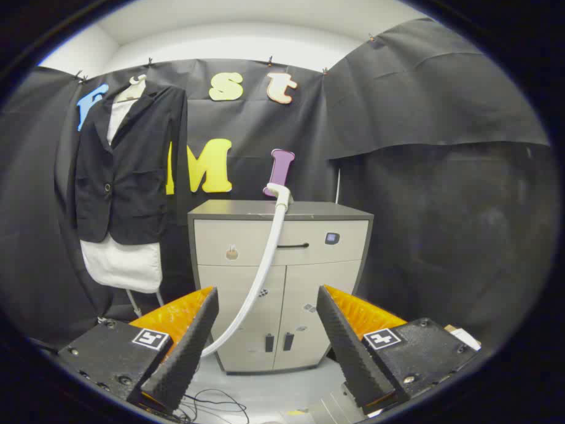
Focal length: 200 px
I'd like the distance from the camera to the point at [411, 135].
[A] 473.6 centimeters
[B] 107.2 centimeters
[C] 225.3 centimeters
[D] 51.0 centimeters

D

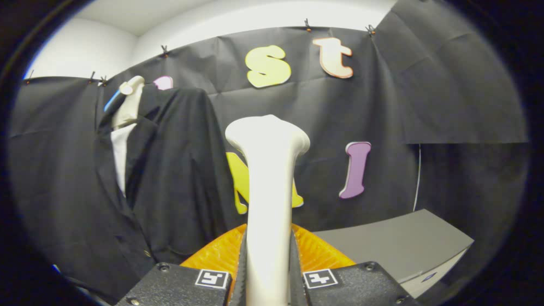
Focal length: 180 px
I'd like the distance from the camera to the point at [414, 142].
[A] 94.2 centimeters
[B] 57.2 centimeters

B

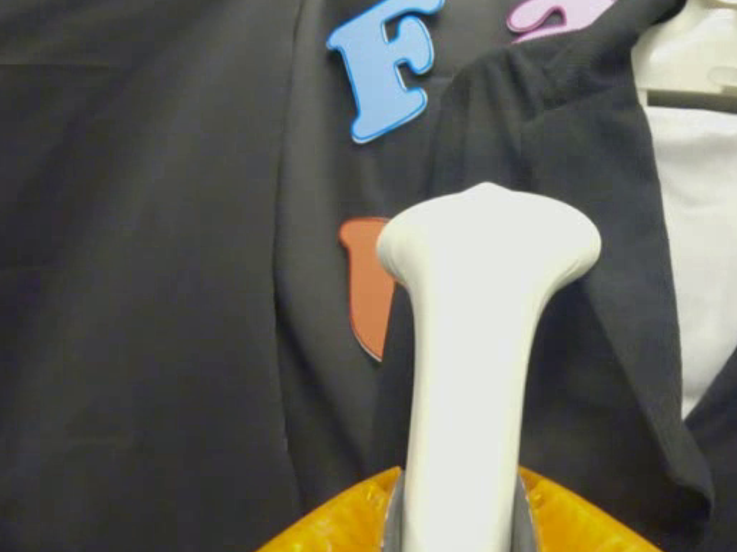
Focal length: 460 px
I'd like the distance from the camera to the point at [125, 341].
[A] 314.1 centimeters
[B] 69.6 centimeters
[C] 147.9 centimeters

B

